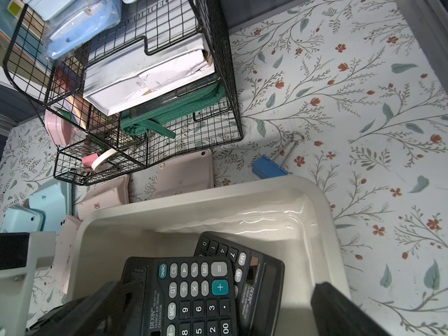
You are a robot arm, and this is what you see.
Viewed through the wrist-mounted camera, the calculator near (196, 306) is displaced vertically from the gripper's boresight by 6.6 inches down.
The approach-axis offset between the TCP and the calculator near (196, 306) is 3.9 inches.
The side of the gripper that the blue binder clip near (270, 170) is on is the right.
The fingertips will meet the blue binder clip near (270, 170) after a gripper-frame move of 3.2 inches right, 2.0 inches down and 9.4 inches forward.
